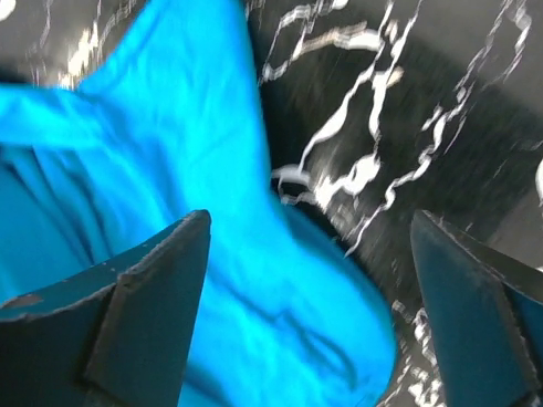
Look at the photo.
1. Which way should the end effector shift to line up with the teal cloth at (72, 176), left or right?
The teal cloth at (72, 176)? left.
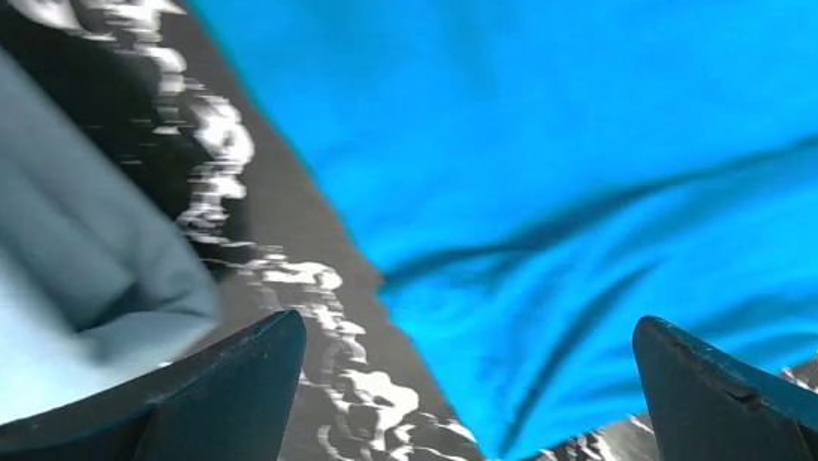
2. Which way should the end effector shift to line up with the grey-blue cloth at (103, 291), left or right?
The grey-blue cloth at (103, 291)? left.
